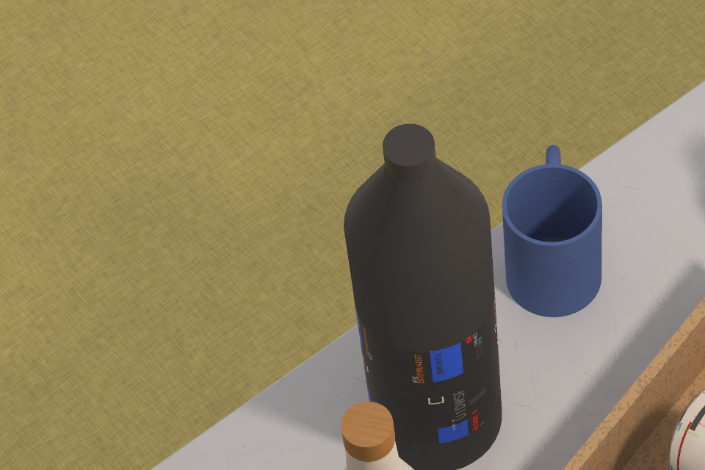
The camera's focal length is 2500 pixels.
Find the depth of the mug at 552,217. [m] Roughly is fine. Answer: 1.7
What's the camera's distance to the bottle at 427,302 in m? Roughly is fine. Answer: 1.5
Okay, the spot at pixel 689,32 versus the spot at pixel 420,127: which one's closer to the camera? Answer: spot at pixel 420,127
Of the spot at pixel 374,125 and the spot at pixel 683,432, which lies nearer to the camera? Answer: spot at pixel 683,432
Ranking the spot at pixel 341,274 and the spot at pixel 349,469 by distance from the camera, which comes out farther? Answer: spot at pixel 341,274
How much distance lies between the mug at 552,217 and the bottle at 427,302, point to point in m? Roughly is fine. Answer: 0.3
please estimate depth for the spot at pixel 394,183
[m] Roughly is fine. Answer: 1.4
